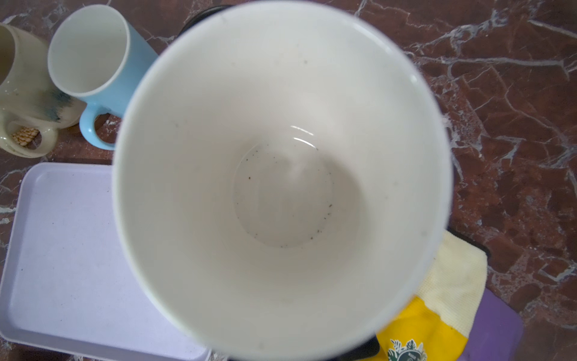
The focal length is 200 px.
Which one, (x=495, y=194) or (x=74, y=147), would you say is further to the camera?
(x=74, y=147)

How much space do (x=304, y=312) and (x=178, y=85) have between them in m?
0.074

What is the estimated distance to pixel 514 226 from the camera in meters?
0.218

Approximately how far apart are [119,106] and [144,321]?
0.783 feet

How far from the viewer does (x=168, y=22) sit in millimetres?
311

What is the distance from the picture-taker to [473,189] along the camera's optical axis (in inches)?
8.96

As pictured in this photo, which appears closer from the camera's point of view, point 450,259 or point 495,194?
point 450,259

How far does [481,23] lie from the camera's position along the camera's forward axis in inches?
9.80

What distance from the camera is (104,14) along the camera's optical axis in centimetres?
18.9

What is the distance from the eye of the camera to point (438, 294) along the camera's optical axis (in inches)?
7.22

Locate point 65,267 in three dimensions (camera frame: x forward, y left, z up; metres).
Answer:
(0.278, 0.296, -0.110)

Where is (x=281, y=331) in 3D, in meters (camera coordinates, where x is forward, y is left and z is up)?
(0.054, 0.000, -0.037)

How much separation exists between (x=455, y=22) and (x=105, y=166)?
0.488 meters

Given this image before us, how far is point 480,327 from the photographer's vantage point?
7.67 inches

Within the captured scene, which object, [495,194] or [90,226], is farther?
[90,226]

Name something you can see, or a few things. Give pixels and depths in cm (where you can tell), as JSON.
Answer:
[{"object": "beige cup", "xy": [25, 93]}, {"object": "light-blue cup", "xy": [93, 62], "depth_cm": 21.4}]

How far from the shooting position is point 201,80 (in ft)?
0.210
